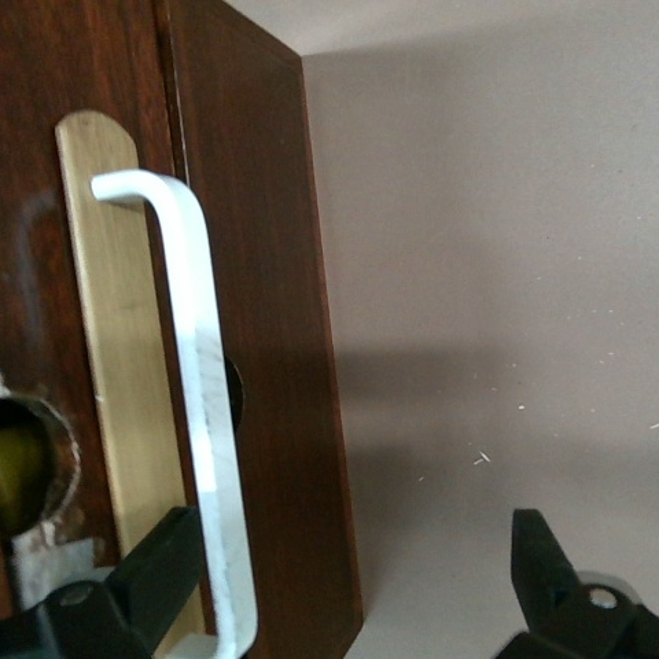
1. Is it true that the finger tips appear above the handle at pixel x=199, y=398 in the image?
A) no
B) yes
A)
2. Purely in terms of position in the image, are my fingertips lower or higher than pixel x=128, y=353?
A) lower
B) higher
A)
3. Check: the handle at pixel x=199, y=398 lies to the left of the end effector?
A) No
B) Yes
B)
